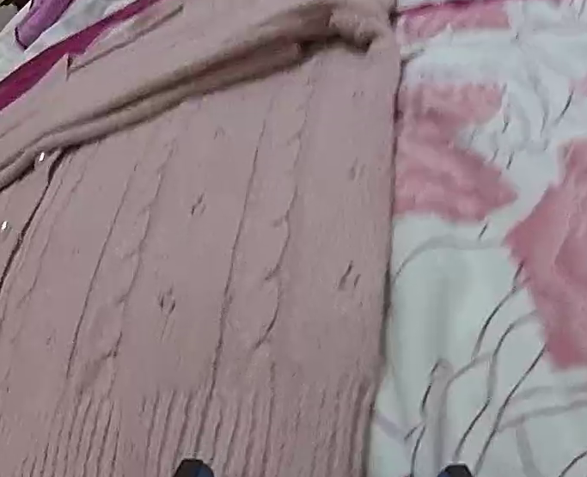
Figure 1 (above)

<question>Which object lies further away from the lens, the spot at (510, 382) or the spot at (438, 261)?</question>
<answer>The spot at (438, 261)</answer>
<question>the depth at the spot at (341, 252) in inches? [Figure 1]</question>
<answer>6.5 inches</answer>
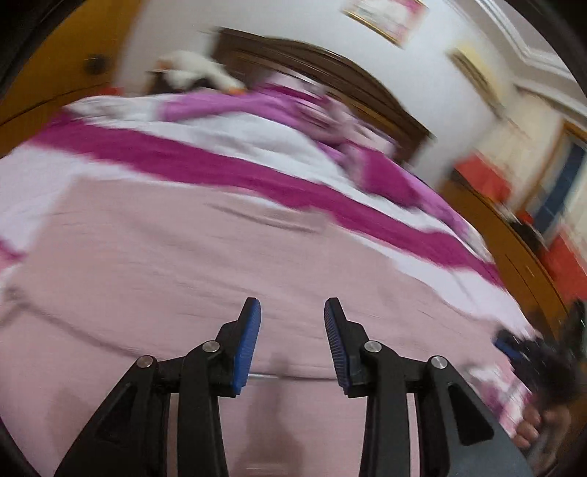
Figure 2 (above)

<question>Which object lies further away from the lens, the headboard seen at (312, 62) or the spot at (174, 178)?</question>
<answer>The headboard seen at (312, 62)</answer>
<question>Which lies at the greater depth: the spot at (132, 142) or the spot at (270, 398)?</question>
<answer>The spot at (132, 142)</answer>
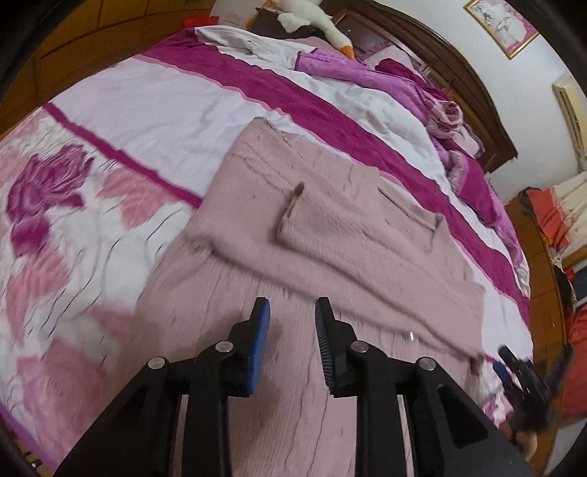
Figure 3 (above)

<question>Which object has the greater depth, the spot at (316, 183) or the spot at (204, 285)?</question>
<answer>The spot at (316, 183)</answer>
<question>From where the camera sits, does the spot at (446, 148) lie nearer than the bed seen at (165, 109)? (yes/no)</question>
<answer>No</answer>
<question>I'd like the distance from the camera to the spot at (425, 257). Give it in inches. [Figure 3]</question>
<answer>11.0 inches</answer>
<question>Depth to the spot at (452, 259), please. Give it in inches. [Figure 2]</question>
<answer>18.9 inches</answer>
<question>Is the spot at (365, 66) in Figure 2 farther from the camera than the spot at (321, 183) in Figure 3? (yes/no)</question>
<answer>Yes</answer>
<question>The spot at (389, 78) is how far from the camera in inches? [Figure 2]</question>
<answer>53.5 inches</answer>
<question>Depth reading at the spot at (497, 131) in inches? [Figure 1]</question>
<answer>7.2 inches</answer>
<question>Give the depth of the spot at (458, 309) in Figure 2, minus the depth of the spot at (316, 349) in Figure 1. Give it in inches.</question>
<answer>7.6 inches</answer>
